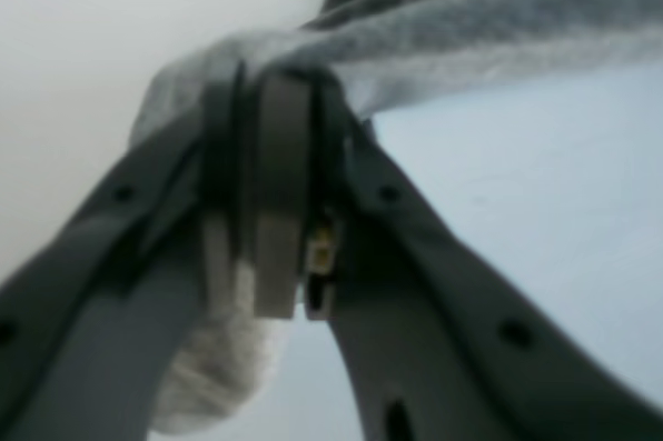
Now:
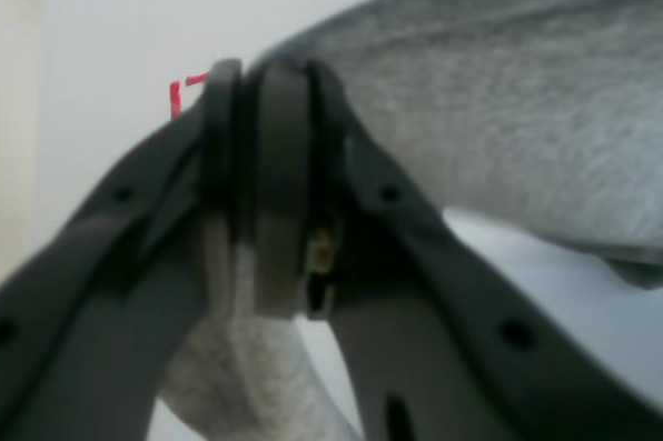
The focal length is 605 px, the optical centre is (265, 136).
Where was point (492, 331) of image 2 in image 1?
on the gripper
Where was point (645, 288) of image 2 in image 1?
hidden
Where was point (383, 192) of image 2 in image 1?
on the gripper
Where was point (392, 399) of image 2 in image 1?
on the gripper
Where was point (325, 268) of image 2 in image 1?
on the gripper
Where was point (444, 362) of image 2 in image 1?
on the gripper
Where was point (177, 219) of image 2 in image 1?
on the gripper
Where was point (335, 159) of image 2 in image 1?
on the gripper
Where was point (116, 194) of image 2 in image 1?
on the gripper
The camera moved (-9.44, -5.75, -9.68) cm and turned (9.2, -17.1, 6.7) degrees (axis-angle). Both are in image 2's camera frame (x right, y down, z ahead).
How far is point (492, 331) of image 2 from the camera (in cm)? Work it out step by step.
Match in image 1: it moves with the camera, so can't triangulate
Depth by eye ~ 6.3 cm
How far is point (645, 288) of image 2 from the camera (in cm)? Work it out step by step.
Match in image 1: hidden, so can't triangulate
Depth by eye ~ 35.8 cm
